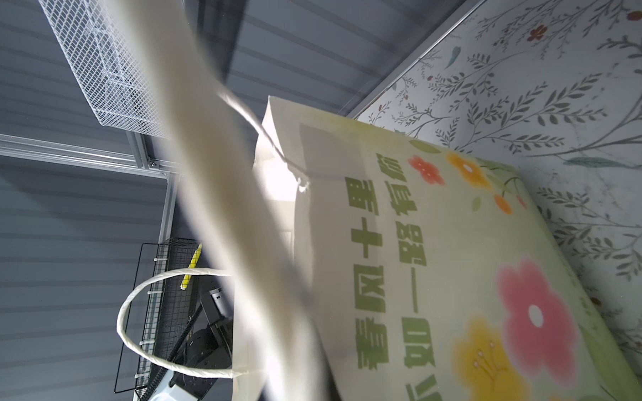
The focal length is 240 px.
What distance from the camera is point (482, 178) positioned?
0.684 ft

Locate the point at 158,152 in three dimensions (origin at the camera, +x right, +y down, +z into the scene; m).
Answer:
(-0.511, -0.141, 0.706)

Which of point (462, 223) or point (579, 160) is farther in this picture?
point (579, 160)

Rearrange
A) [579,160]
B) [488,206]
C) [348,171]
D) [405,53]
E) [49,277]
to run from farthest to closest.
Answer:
1. [49,277]
2. [405,53]
3. [579,160]
4. [488,206]
5. [348,171]

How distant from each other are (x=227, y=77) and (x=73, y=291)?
26.69 inches

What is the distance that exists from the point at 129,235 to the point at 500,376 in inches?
34.61

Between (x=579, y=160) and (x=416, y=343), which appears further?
(x=579, y=160)

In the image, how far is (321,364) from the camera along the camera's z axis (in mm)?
72

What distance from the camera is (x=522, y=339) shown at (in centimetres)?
14.2

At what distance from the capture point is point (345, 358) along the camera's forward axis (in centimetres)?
9.1

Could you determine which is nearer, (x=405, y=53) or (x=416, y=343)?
(x=416, y=343)

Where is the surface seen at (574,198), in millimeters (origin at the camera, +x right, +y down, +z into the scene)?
(225, -2, 236)

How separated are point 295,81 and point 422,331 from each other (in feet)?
1.562

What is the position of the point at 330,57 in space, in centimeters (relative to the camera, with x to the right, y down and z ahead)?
(1.5, -24.5, 43.6)

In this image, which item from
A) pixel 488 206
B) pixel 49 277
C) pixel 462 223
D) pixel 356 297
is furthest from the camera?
pixel 49 277

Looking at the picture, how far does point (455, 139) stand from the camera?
336mm

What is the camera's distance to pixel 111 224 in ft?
2.205

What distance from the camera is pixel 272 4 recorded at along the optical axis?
13.34 inches

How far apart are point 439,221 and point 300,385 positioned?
116 mm

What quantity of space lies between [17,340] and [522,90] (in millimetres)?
1069

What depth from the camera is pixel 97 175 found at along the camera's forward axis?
2.238 feet

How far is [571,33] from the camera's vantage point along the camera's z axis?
0.809ft

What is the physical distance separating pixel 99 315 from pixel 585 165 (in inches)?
38.37
